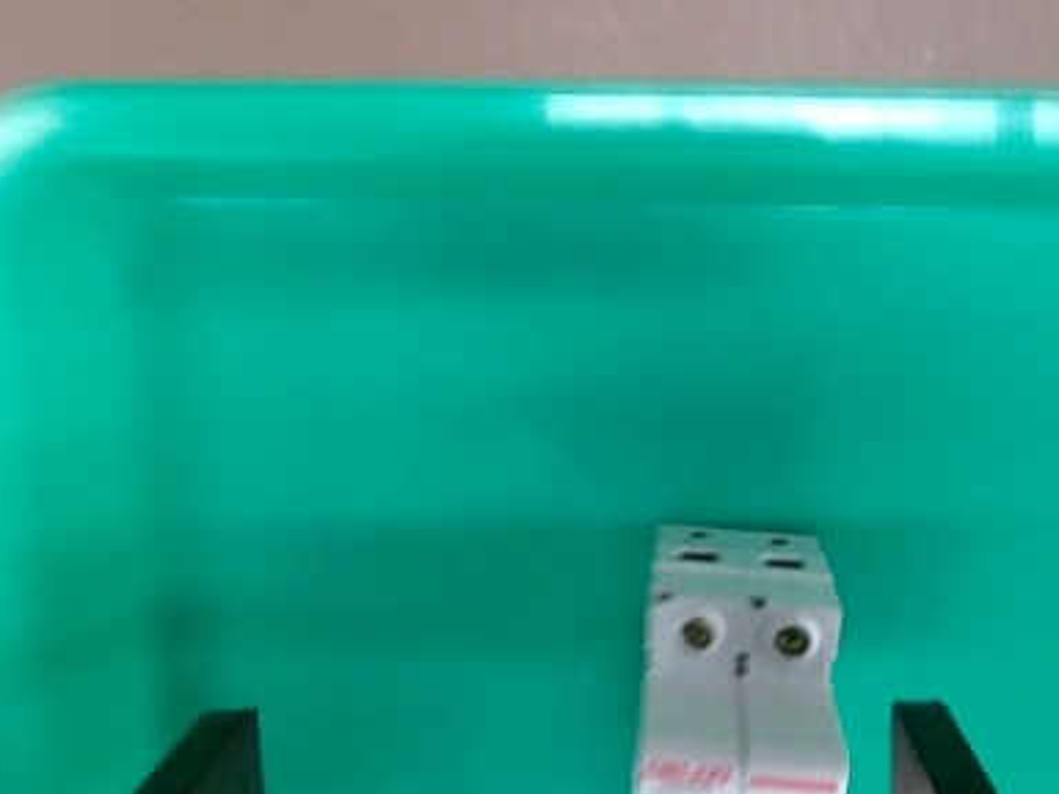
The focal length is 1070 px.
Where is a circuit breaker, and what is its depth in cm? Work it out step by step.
Position in the image: (737, 784)
Endpoints: (634, 755), (849, 773)
Size in pixels = √((849 − 634)² + (773 − 755)²) = 216 px
Actual size ≈ 3.7 cm
Distance from the camera = focal length × actual size ÷ size in pixels = 1070 × 3.7 ÷ 216 = 18.3 cm
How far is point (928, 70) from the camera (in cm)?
22.1
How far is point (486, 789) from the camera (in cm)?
25.8
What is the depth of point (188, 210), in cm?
23.4
